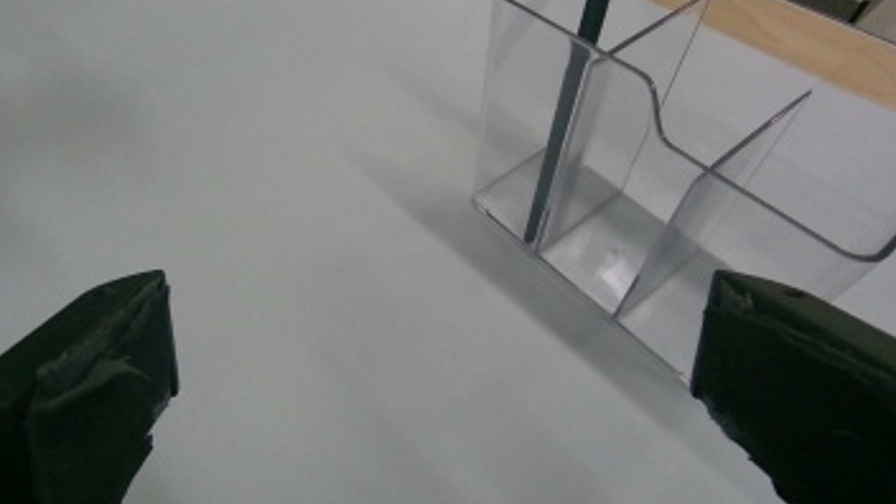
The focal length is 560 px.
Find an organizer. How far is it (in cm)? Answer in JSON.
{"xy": [714, 123], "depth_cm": 22.2}
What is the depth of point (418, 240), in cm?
24.6
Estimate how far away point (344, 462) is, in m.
0.193
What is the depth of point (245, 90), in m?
0.310
